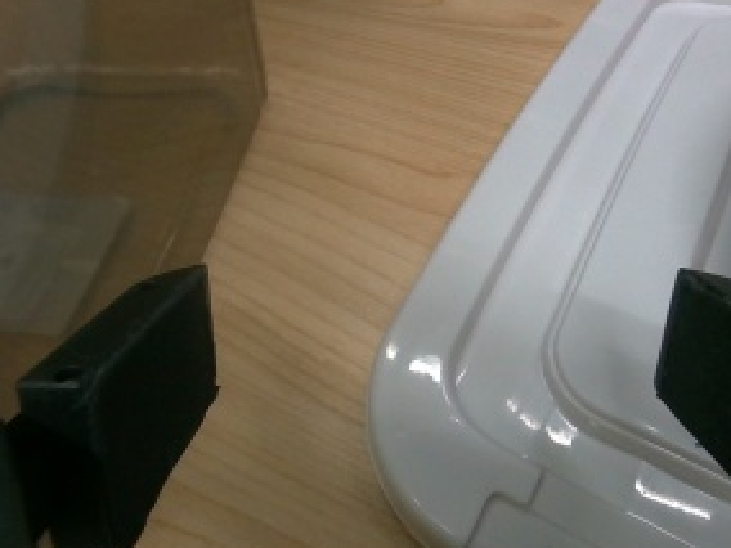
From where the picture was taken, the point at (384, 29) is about 22.9 cm away.
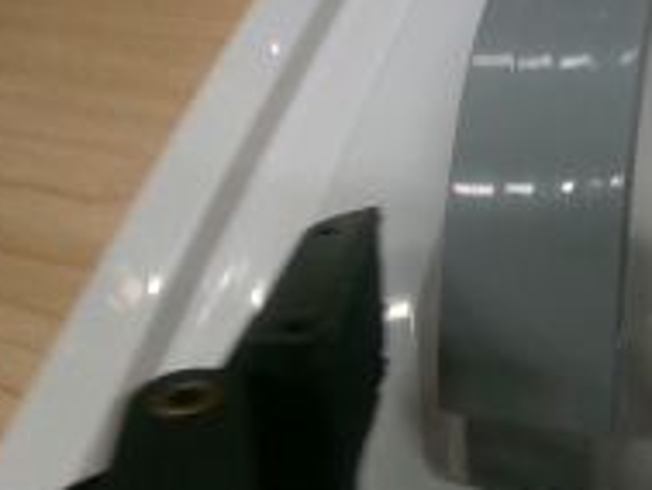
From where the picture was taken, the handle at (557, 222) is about 9.3 cm away.
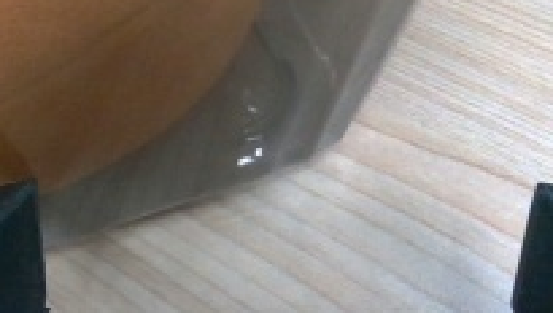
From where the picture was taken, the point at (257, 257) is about 13.2 cm away.
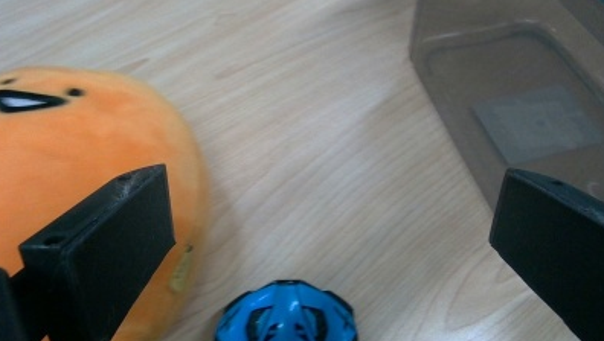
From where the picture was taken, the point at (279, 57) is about 26.3 cm away.
